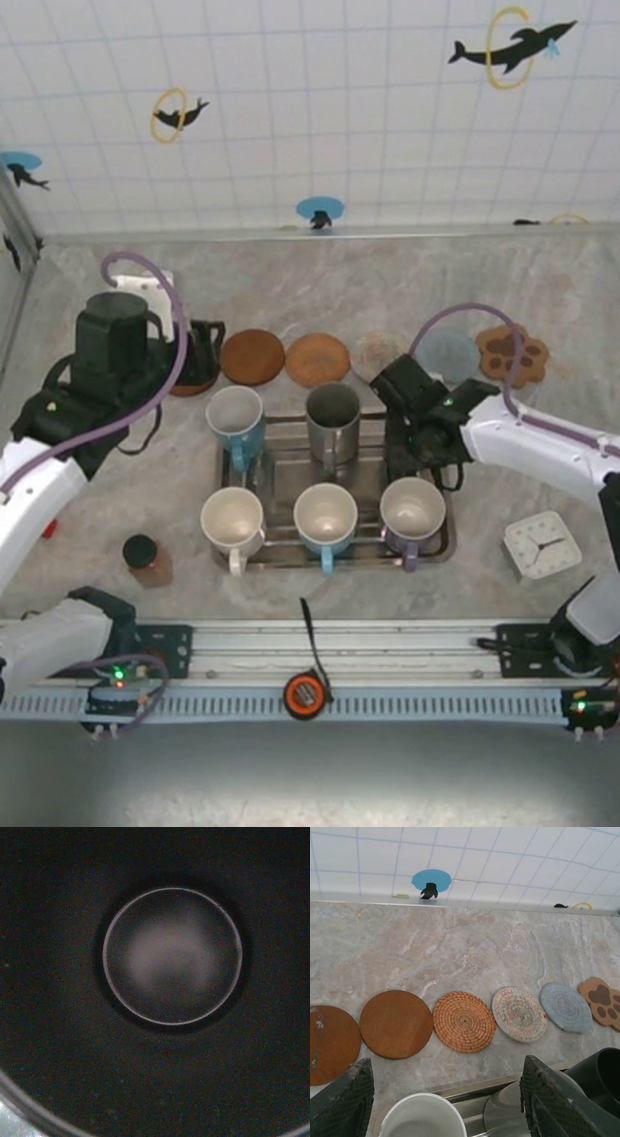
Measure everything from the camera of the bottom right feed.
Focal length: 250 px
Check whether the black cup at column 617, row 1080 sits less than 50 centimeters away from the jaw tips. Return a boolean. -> true
